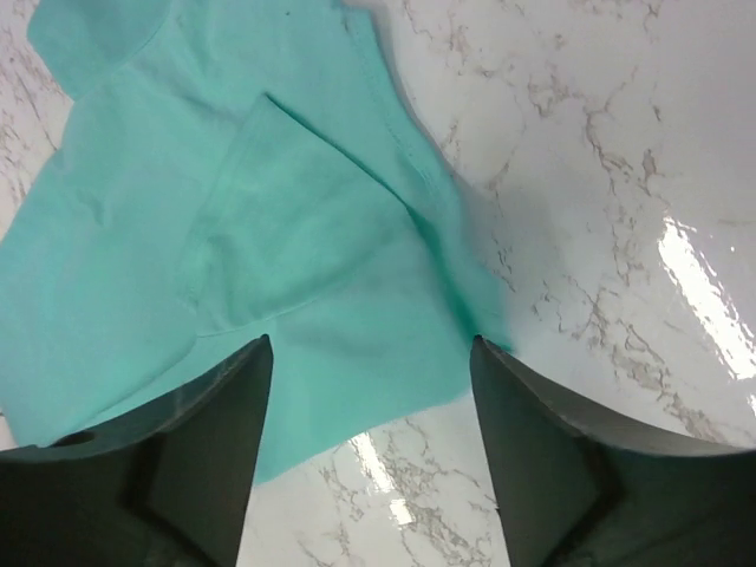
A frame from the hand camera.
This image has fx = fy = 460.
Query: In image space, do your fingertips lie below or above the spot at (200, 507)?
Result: above
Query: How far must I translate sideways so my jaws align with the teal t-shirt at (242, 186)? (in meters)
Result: left: 0.086 meters
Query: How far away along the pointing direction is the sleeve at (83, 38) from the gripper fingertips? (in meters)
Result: 0.298 meters
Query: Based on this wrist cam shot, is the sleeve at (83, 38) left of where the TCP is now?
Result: yep
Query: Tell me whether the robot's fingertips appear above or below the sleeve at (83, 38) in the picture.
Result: below
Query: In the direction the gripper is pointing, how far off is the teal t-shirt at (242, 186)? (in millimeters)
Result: 170 millimeters
